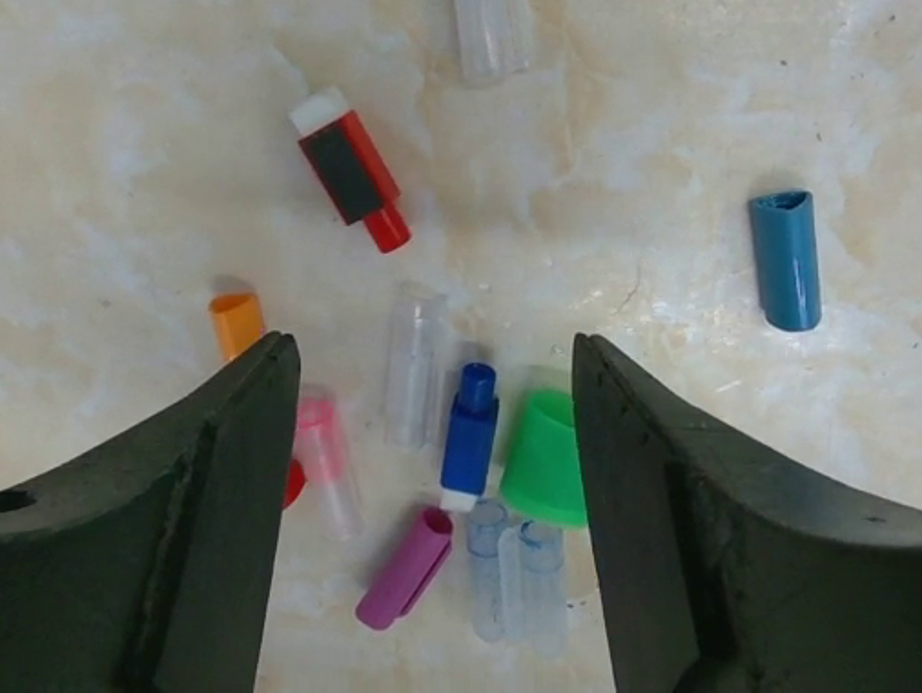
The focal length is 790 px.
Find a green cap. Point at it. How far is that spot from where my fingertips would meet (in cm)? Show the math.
Where the fingertips would meet: at (433, 357), depth ≈ 14.9 cm
Green cap: at (542, 482), depth ≈ 19.9 cm
Ahead = object depth − fingertip depth = 19.9 − 14.9 = 5.0 cm
Right of the fingertips ≈ 2.7 cm
Down from the fingertips ≈ 3.8 cm
Straight-line distance = √(ahead² + right² + down²) = √(5.0² + 2.7² + 3.8²) = 6.8 cm
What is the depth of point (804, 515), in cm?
6.7
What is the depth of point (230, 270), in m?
0.21
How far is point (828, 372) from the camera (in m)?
0.19
